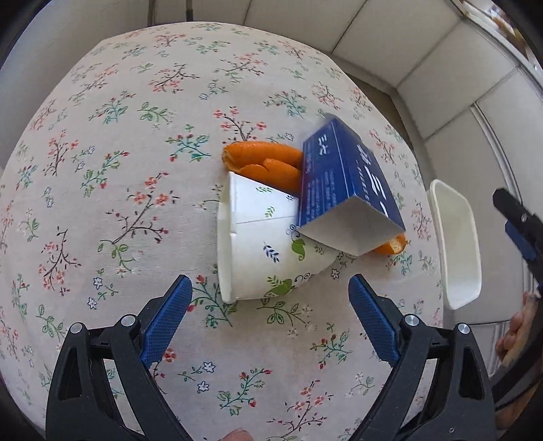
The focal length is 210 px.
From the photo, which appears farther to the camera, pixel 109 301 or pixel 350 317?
pixel 350 317

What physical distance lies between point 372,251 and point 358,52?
95.7cm

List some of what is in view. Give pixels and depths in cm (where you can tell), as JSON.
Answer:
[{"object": "open blue carton", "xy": [346, 190], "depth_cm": 10.5}, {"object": "white bin", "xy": [456, 244]}, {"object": "white paper cup", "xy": [261, 244], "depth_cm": 11.9}, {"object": "floral tablecloth", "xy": [119, 142], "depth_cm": 14.5}]

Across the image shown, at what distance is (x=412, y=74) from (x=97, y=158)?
1197mm

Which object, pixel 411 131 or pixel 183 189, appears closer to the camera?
pixel 183 189

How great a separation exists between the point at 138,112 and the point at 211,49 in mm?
143

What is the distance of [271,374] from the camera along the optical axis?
0.130 meters

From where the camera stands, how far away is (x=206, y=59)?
194 mm

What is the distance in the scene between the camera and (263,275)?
0.120 meters

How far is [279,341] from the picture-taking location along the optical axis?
0.140 metres

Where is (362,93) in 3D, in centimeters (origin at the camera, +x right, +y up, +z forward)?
(16.4, 23.3, 30.2)

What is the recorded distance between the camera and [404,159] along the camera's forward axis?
26.2cm

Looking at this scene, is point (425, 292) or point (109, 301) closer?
point (109, 301)

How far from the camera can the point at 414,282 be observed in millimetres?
198

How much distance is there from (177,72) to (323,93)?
0.191 meters

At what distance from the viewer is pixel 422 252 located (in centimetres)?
21.5

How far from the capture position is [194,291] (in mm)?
134

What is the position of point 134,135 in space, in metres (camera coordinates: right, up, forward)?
(-0.127, 0.080, 0.151)
